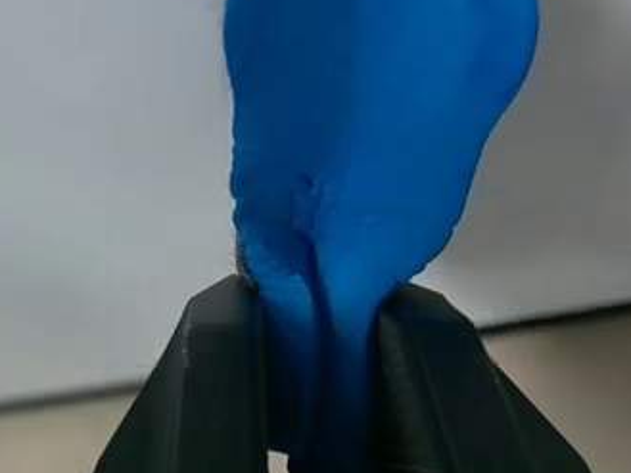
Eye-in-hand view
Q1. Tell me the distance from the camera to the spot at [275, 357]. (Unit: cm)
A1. 8.4 centimeters

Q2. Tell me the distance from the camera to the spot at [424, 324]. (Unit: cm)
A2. 8.1 centimeters

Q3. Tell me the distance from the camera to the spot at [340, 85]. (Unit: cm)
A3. 8.9 centimeters

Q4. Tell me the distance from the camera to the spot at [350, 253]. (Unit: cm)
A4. 8.7 centimeters

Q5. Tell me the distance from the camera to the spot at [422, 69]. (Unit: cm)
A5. 9.0 centimeters

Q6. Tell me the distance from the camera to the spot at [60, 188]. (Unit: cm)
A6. 12.1 centimeters

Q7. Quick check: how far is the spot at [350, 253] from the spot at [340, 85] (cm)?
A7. 2.0 centimeters

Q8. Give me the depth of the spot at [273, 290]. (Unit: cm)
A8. 8.4 centimeters

